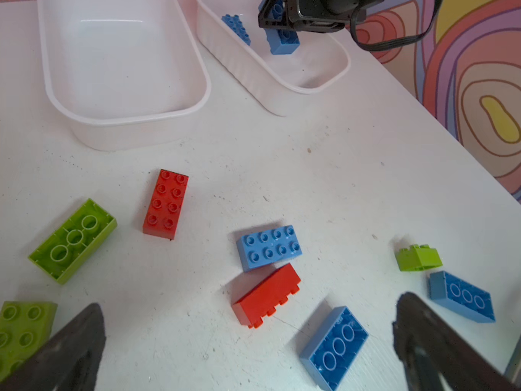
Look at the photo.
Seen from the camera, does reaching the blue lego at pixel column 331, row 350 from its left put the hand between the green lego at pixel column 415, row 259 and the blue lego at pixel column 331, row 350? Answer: no
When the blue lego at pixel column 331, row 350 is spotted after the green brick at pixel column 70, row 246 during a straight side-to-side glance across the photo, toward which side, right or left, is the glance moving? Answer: right
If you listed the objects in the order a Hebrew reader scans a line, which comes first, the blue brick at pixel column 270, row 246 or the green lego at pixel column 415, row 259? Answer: the green lego
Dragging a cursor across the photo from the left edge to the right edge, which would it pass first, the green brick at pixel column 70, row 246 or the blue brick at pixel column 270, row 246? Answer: the green brick
